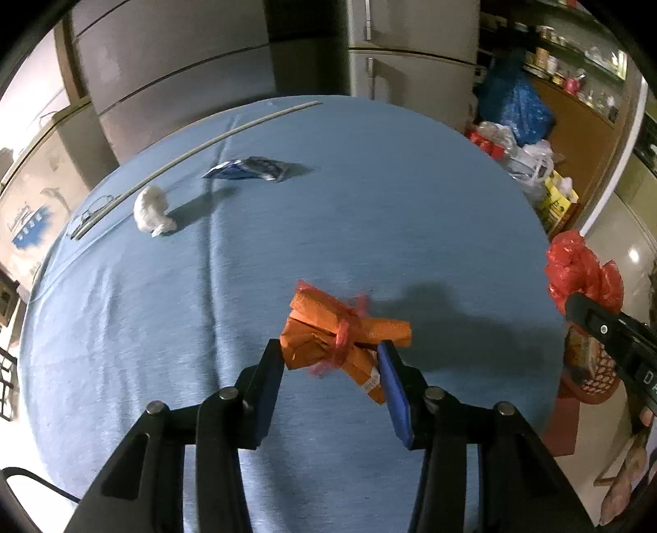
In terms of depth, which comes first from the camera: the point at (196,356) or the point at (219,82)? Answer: The point at (196,356).
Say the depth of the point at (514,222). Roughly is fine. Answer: 9 inches.
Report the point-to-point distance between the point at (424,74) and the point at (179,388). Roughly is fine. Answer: 41 inches.
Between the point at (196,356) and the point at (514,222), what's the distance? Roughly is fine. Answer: 14 inches.
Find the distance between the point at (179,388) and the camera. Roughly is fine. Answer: 6 inches.
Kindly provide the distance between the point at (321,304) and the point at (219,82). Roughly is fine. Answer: 30 inches.
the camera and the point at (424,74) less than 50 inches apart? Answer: Yes.
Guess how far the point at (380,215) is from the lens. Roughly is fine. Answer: 10 inches.
